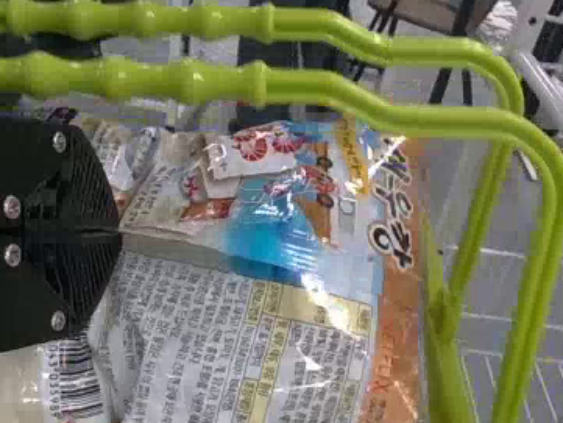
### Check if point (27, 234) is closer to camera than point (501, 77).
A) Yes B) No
A

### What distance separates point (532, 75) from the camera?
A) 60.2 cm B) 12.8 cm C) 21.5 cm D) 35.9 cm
D

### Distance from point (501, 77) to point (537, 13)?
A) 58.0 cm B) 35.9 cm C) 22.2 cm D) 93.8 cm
C

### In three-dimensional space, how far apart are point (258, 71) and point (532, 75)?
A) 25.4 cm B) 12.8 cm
A

